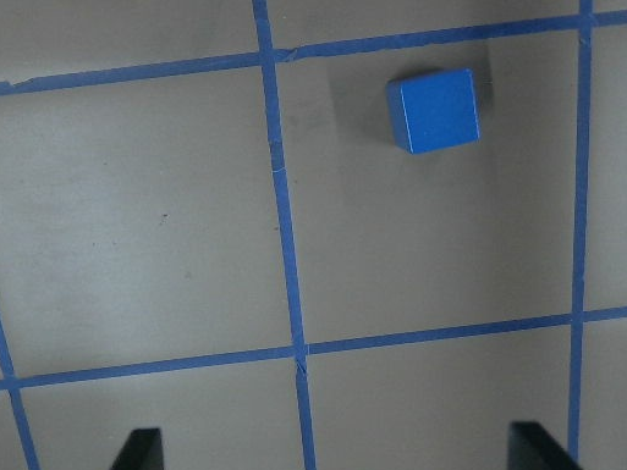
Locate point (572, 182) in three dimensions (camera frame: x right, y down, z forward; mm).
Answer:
(204, -42, 457)

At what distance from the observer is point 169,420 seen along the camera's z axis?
1.605 feet

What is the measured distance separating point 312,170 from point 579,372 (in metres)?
0.296

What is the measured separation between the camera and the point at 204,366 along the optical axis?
0.478 meters

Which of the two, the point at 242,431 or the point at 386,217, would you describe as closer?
the point at 386,217

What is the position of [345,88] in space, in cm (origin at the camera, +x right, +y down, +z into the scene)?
(2.4, -10.9, 42.4)

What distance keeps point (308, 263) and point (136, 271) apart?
5.45 inches

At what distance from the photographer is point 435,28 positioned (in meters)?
0.418

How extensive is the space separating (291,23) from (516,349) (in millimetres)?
325

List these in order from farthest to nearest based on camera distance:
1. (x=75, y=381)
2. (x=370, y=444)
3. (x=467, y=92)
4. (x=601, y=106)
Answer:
(x=370, y=444)
(x=75, y=381)
(x=601, y=106)
(x=467, y=92)

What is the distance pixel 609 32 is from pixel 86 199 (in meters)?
0.413

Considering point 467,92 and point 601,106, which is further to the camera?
point 601,106

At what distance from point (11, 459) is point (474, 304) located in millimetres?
424

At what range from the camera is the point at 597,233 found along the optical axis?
0.471 metres

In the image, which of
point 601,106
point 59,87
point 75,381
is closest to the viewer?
point 59,87

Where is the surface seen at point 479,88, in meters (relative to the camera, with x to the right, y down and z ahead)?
(0.124, -0.110, 0.432)

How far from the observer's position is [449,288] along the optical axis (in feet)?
1.557

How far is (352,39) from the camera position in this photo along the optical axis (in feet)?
1.363

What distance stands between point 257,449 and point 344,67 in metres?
0.333

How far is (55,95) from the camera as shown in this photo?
41.0 centimetres

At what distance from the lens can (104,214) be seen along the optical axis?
43.6 cm

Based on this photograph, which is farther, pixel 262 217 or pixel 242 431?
pixel 242 431

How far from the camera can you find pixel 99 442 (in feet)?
1.609
